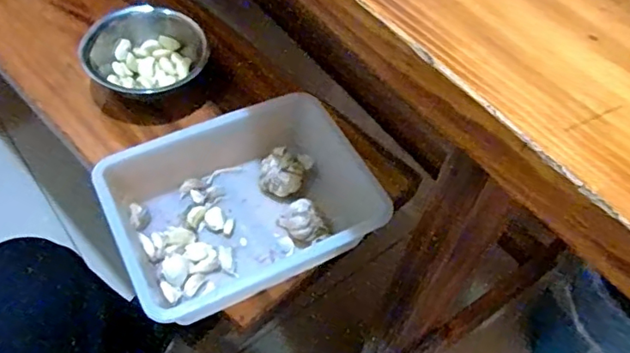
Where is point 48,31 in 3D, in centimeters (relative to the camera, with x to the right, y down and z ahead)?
(-38.7, -21.1, 80.6)

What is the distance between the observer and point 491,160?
1.057ft

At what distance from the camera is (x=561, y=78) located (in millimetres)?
329

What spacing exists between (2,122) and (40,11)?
687mm

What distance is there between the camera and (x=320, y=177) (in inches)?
26.10

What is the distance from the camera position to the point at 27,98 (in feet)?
2.43

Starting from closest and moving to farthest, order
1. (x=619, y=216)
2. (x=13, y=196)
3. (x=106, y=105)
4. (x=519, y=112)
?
1. (x=619, y=216)
2. (x=519, y=112)
3. (x=106, y=105)
4. (x=13, y=196)

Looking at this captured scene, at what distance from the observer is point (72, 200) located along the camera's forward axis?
1.07 meters

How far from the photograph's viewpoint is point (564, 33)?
356 mm

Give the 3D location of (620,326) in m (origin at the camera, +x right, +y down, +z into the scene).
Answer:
(0.432, 0.212, 0.786)

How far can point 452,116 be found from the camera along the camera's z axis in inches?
13.02

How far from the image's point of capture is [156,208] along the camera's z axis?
0.64 metres

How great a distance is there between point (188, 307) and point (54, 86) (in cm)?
42.0

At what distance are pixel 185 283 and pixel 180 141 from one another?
6.39 inches

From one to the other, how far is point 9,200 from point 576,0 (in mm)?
1499

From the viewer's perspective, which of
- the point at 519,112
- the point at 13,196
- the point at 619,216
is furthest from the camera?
the point at 13,196

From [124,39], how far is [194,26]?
0.350ft

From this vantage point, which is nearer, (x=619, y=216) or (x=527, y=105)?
(x=619, y=216)

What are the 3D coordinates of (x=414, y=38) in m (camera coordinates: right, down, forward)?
(0.062, -0.086, 0.344)

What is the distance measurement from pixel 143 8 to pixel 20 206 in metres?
0.99

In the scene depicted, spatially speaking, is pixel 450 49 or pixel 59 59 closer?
pixel 450 49

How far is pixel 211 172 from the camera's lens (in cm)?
66.5

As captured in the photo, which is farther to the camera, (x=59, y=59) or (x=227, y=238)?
(x=59, y=59)
